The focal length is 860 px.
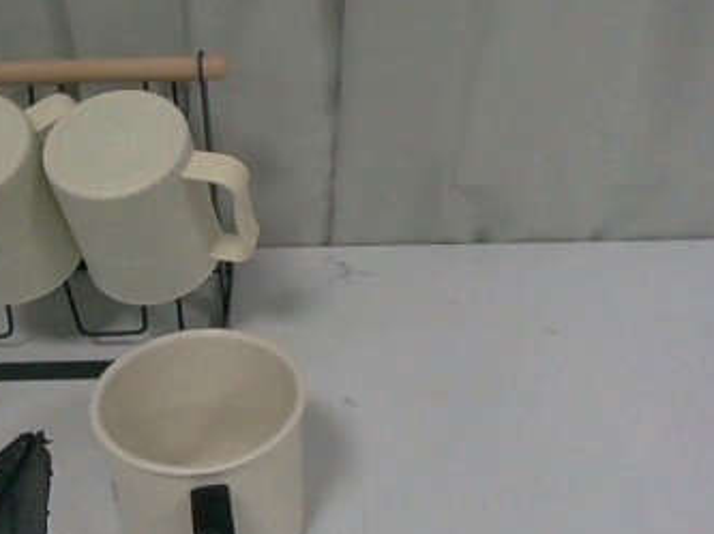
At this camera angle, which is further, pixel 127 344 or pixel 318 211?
pixel 318 211

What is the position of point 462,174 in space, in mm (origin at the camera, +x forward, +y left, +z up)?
(608, -73, 65)

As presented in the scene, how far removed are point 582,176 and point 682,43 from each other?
113mm

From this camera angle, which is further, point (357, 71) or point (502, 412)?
point (357, 71)

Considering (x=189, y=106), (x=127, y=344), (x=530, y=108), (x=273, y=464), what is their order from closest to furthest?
(x=273, y=464), (x=189, y=106), (x=127, y=344), (x=530, y=108)

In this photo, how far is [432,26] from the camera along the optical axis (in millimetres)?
521

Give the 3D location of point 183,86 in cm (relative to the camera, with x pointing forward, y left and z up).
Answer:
(48.8, 10.1, 10.5)

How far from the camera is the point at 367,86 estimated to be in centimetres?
54.4

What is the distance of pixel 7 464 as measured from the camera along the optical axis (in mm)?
88

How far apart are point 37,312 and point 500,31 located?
34.5cm

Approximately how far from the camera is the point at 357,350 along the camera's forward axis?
1.782 feet

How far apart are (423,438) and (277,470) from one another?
5.62 inches

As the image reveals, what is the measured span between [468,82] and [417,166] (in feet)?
0.233

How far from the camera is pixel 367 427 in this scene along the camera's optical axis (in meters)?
0.484

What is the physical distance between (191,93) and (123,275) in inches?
4.54

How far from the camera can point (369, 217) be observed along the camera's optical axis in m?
0.630

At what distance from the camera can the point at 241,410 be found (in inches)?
16.63

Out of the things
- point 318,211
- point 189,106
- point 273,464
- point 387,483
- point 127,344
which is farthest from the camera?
point 318,211

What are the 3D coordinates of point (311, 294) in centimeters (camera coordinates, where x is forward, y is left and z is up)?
(59.6, 3.2, -1.9)

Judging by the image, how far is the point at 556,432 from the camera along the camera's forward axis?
487 mm

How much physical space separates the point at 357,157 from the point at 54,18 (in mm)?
215

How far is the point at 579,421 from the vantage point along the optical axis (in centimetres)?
49.7

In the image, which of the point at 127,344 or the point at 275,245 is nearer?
the point at 127,344
